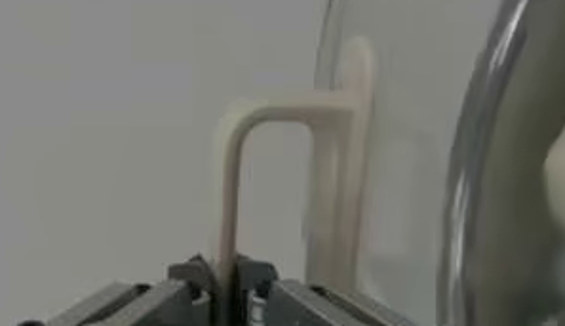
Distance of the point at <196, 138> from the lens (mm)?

508 millimeters

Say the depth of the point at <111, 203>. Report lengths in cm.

51.4 centimeters

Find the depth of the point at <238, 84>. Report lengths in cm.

50.1 centimeters

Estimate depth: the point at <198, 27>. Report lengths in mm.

480 millimeters

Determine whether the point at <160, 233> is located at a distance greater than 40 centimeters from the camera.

yep

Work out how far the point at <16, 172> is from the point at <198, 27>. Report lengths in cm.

19.0 centimeters

